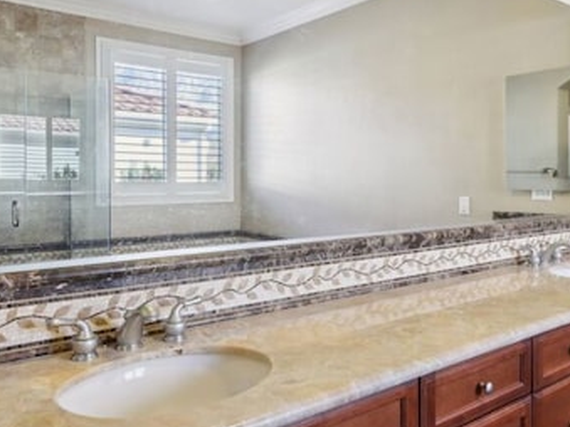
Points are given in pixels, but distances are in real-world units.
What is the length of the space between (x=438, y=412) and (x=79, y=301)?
876 millimetres

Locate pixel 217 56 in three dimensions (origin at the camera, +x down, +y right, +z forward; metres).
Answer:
(-0.48, -0.20, 1.69)

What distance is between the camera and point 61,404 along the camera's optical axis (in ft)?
3.69

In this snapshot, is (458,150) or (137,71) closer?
(137,71)

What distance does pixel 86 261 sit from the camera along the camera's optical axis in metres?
1.41

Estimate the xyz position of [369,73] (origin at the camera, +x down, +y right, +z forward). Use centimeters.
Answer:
(-55, 33, 212)

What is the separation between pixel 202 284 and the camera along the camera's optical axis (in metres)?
1.55

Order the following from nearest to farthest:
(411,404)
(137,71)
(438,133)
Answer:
1. (411,404)
2. (137,71)
3. (438,133)

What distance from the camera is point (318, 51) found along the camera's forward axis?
6.44 feet

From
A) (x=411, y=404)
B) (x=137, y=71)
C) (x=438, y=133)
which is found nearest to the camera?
(x=411, y=404)

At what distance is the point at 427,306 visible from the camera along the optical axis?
67.2 inches

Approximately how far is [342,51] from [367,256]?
768 millimetres

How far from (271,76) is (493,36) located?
4.12ft

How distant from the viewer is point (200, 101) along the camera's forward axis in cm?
168

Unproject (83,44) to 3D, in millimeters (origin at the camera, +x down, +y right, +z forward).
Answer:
(-437, -513, 1460)

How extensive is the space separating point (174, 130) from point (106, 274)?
46 cm

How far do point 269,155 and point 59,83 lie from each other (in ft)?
2.18

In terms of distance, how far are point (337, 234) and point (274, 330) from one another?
0.53 metres

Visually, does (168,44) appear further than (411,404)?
Yes

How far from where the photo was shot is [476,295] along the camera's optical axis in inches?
73.0

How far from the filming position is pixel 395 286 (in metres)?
1.98

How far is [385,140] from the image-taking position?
2.18 meters
